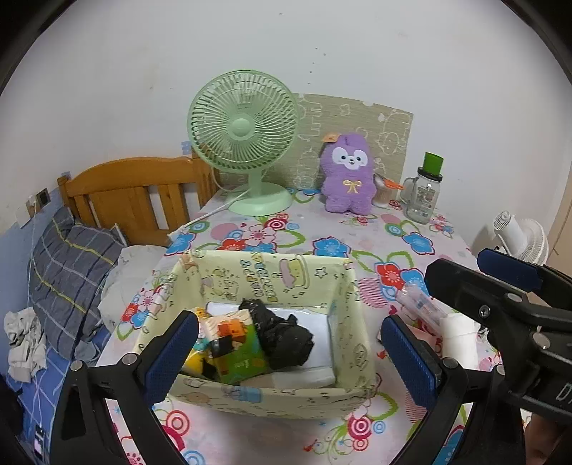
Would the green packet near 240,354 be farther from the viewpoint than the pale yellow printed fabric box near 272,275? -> no
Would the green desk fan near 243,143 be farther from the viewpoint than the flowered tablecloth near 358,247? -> no
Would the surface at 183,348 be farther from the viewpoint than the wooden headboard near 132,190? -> no
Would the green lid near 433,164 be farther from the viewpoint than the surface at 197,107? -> yes
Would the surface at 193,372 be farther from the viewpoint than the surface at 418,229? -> no
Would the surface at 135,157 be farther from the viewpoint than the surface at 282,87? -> yes
